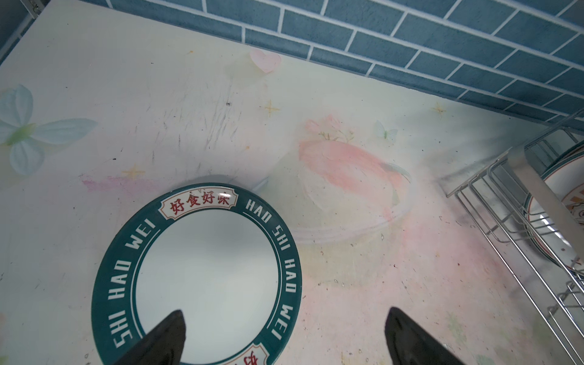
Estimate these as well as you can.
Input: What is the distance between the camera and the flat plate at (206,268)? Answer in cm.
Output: Close to 21.6 centimetres.
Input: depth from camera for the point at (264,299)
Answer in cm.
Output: 21.0 centimetres from the camera.
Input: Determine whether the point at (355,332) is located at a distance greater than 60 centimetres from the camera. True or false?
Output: False
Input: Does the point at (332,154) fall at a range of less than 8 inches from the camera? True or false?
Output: False
